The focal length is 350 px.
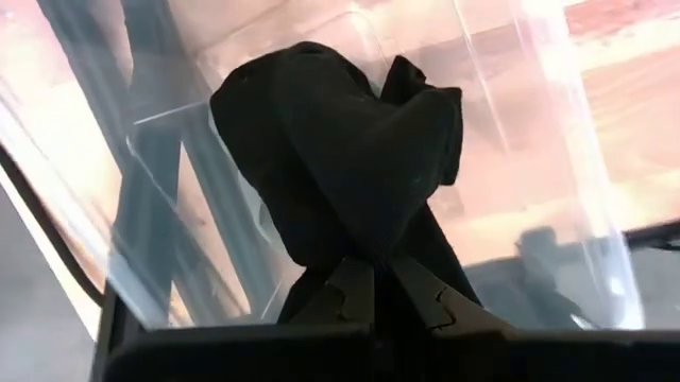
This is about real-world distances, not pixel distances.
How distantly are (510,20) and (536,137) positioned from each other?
9.1 cm

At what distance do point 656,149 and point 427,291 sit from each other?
0.31 metres

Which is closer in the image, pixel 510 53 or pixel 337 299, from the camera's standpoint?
pixel 337 299

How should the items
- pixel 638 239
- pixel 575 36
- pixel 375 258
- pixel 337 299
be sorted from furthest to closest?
pixel 638 239
pixel 575 36
pixel 375 258
pixel 337 299

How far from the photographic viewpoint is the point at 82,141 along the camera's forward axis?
0.29 metres

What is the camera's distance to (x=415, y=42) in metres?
0.26

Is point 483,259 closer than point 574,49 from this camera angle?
No

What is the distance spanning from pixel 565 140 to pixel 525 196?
5.4 centimetres

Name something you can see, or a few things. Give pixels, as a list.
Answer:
- black cloth (340,138)

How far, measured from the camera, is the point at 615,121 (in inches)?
10.42

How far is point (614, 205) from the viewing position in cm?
28.6

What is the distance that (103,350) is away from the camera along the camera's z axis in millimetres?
217

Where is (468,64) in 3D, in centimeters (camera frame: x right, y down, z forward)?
(9.6, -10.0, 26.2)

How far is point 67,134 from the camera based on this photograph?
28.9 cm

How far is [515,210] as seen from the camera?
0.30m

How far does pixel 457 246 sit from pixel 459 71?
0.15 metres

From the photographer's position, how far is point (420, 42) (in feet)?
0.85

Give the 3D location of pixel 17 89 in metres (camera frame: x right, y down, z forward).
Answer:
(-0.270, -0.087, 0.283)
